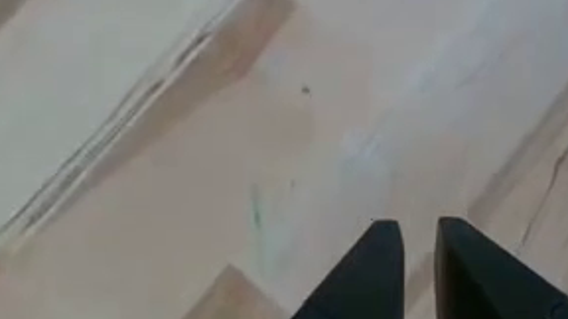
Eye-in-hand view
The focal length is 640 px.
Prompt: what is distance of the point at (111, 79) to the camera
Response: I'd say 17.5 cm.

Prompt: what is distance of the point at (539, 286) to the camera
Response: I'd say 7.5 cm.

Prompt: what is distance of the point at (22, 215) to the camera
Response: I'd say 17.6 cm.

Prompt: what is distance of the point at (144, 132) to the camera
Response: I'd say 17.4 cm.

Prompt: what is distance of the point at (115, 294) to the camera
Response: I'd say 17.3 cm.

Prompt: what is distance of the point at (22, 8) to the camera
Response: I'd say 17.7 cm.

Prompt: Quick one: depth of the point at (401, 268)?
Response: 8.5 cm, roughly.

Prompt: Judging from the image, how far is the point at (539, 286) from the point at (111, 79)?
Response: Roughly 13.1 cm in a straight line.

